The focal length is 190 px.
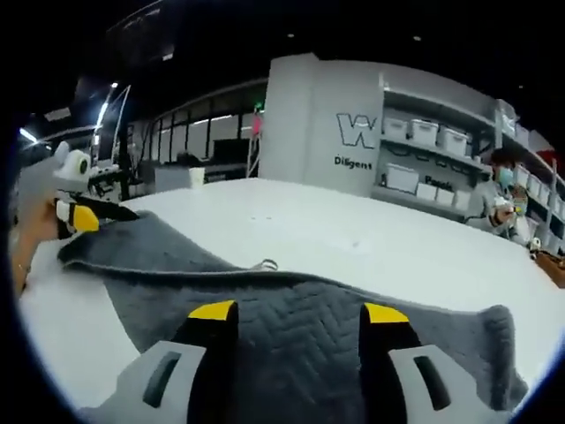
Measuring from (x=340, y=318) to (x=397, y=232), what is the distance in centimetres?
37.9

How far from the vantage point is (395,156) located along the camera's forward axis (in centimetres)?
206.9

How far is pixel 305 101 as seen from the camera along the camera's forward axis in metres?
2.226

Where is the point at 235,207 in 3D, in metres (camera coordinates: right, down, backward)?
(-0.159, -0.035, -0.506)

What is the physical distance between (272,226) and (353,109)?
2468 mm

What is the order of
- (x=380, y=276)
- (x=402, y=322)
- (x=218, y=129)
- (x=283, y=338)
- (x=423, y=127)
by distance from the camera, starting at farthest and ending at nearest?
(x=218, y=129)
(x=423, y=127)
(x=380, y=276)
(x=283, y=338)
(x=402, y=322)

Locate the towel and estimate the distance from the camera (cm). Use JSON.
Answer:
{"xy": [159, 265], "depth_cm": 19.9}

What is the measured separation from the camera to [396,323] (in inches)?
2.94

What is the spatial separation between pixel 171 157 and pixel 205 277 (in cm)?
544.0

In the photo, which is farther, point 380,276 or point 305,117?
point 305,117

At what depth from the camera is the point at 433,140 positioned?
1.336 meters

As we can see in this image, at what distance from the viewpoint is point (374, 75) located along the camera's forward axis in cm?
184.4

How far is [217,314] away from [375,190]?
203.1 centimetres

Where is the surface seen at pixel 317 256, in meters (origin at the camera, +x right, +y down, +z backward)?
(0.041, 0.059, -0.296)

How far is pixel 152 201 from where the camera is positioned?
47.7 centimetres

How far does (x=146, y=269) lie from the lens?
182 millimetres

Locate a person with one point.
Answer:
(503, 190)

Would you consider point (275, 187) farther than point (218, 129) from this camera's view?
No

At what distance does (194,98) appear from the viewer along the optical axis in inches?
133.77

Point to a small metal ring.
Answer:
(265,264)
